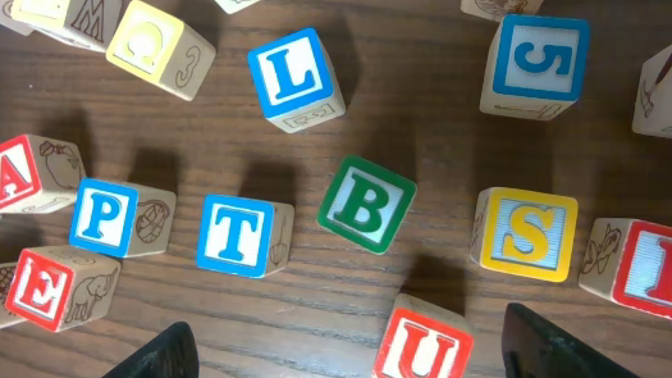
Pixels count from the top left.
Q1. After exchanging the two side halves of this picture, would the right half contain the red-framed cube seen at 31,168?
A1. yes

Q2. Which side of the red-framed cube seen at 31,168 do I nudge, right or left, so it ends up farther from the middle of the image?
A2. right

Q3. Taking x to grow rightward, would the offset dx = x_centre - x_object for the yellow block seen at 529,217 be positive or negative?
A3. negative

